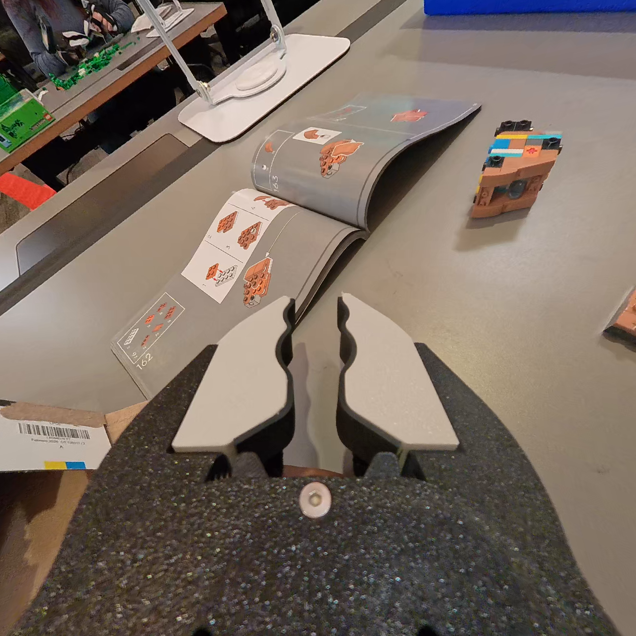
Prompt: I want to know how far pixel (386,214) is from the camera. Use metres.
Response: 0.205 metres

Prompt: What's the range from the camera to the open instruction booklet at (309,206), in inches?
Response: 8.4 inches

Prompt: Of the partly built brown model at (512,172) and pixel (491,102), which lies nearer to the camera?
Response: The partly built brown model at (512,172)

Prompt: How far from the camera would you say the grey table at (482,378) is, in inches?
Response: 5.4 inches

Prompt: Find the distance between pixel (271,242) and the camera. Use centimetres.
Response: 19.8 centimetres

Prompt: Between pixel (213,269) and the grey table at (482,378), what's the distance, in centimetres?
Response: 20.1 centimetres

